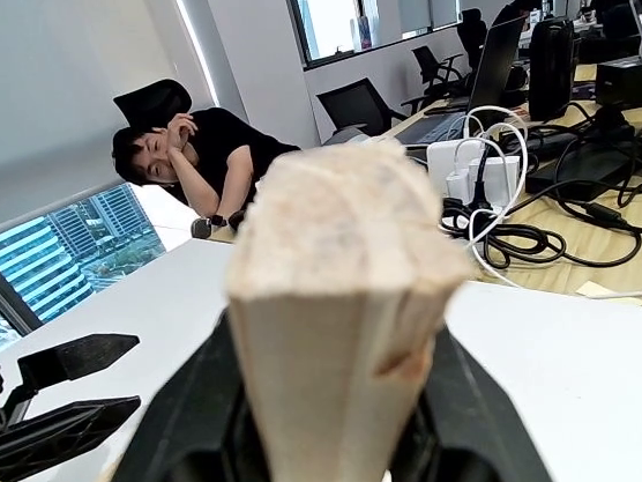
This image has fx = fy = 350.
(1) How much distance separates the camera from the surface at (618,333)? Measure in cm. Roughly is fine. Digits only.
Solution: 26
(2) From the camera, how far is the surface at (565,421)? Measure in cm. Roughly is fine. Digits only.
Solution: 21
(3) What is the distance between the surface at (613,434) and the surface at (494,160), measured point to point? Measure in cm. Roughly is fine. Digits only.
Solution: 34
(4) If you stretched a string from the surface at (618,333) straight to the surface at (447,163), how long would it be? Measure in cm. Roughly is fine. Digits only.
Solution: 30
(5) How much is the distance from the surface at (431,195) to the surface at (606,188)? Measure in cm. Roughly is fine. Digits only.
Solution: 51
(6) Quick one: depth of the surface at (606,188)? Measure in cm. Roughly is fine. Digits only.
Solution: 44
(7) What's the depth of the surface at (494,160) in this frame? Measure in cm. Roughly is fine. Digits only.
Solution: 45
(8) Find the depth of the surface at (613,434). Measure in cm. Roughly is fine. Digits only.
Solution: 20
